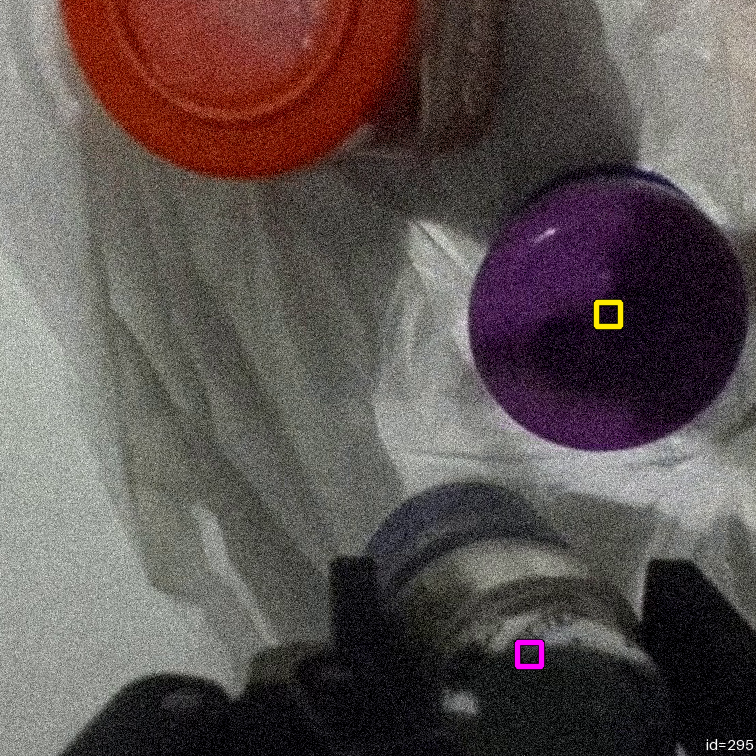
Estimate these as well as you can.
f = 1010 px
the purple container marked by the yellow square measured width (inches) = 1.8
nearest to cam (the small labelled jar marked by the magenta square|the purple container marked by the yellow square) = small labelled jar
